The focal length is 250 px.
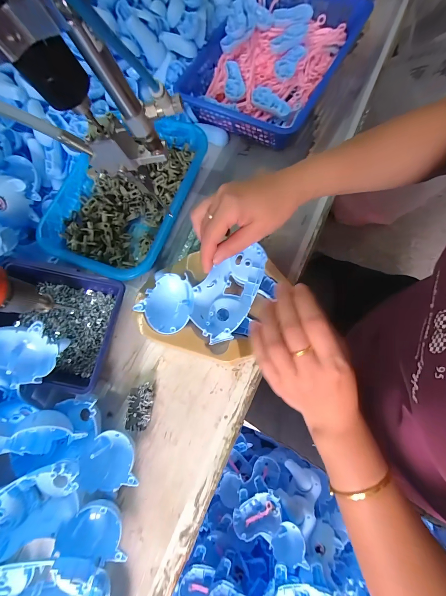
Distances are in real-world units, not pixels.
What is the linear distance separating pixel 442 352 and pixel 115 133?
0.895 feet

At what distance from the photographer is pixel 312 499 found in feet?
1.769

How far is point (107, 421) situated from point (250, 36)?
64.8 cm

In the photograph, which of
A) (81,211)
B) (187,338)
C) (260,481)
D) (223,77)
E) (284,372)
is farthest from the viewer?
(260,481)

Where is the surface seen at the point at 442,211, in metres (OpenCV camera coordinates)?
(0.833, -0.326, 0.957)

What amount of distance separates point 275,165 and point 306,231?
0.134 m

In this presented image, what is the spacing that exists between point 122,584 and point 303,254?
17.83 inches

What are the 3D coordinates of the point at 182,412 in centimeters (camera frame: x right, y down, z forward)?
(-5.2, 14.7, 32.4)

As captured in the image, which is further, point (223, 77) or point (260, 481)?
point (260, 481)

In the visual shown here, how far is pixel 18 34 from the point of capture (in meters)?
0.103

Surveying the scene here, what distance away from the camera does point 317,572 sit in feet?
1.539

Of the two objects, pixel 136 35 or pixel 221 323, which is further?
pixel 136 35

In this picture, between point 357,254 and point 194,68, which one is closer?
point 194,68

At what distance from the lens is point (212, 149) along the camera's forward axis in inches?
17.11

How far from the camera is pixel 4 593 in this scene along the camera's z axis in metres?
0.252

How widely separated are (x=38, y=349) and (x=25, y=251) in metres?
0.187

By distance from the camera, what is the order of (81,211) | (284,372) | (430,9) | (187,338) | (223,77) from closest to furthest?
(284,372) < (187,338) < (81,211) < (223,77) < (430,9)

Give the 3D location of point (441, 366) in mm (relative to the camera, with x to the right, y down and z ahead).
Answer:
(154, 48, 177)

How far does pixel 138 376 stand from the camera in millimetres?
347

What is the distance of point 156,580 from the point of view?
282 millimetres

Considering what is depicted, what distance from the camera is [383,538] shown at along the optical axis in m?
0.205

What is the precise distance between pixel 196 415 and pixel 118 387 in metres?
0.116

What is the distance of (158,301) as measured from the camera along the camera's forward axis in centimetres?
31.8
